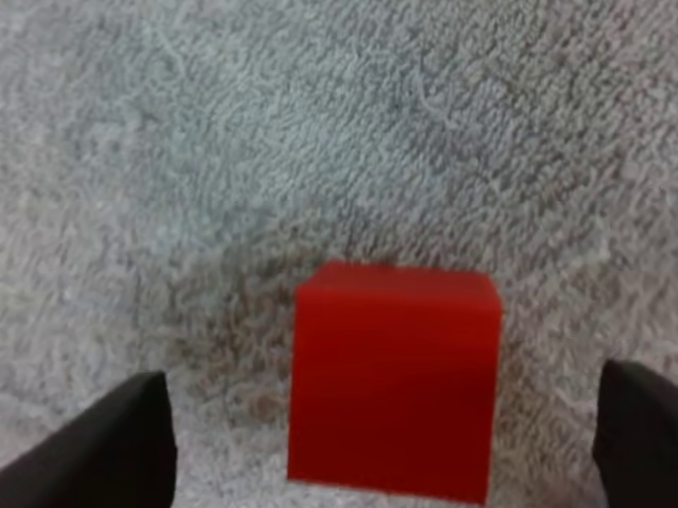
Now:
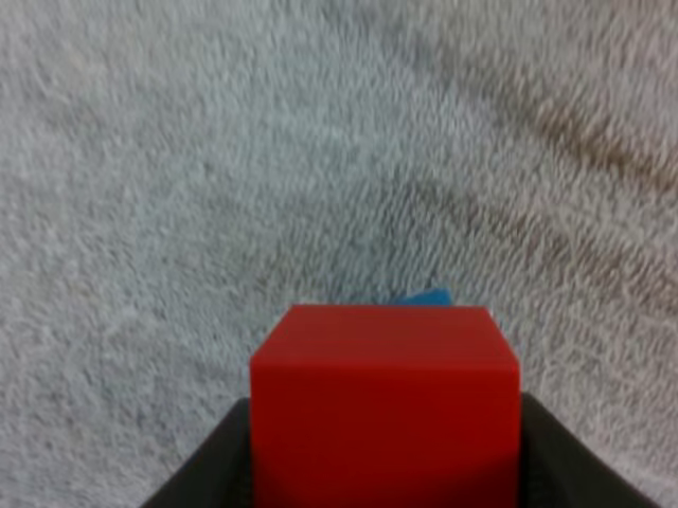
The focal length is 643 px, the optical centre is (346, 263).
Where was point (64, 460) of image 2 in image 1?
out of view
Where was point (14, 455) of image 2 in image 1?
out of view
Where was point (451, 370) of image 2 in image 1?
on the gripper
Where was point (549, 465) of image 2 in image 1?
on the gripper
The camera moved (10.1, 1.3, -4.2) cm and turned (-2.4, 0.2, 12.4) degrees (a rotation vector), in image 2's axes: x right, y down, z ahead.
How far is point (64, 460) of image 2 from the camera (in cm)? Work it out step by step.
Match in image 1: out of view, so can't triangulate
Estimated depth ≈ 20.4 cm
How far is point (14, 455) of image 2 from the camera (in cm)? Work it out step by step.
Match in image 1: out of view, so can't triangulate
Estimated depth ≈ 20.5 cm
